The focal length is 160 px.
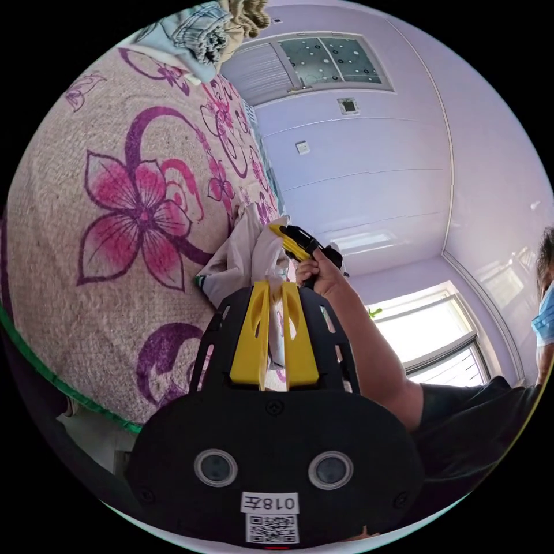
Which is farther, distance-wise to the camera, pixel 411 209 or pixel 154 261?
pixel 411 209

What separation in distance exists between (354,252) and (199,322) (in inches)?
77.81

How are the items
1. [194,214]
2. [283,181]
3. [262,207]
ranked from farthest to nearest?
[283,181]
[262,207]
[194,214]

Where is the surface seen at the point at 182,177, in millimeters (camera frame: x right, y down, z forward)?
(-121, -132, 157)

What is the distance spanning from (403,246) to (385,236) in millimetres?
357

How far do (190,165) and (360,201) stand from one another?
1.71 meters

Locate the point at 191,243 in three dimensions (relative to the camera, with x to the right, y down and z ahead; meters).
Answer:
(-0.097, -0.042, 0.162)

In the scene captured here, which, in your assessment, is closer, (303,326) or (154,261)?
(303,326)

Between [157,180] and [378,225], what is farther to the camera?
[378,225]

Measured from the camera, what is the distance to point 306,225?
1.64 meters

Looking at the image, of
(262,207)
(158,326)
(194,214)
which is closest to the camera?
(158,326)

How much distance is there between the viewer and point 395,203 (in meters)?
1.38

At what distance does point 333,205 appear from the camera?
1.48 metres

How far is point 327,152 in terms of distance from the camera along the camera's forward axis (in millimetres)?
1153

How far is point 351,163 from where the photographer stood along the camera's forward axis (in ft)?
3.92

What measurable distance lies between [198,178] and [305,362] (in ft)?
0.87

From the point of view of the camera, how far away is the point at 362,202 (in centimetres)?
142.3

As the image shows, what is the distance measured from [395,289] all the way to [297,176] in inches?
66.77

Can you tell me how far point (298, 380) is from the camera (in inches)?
2.38

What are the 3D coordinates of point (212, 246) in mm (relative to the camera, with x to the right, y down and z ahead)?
(-93, -50, 212)

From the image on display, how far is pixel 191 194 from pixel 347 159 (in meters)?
1.62

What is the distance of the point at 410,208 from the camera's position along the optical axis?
1372 millimetres

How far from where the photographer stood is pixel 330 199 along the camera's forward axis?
1444 millimetres
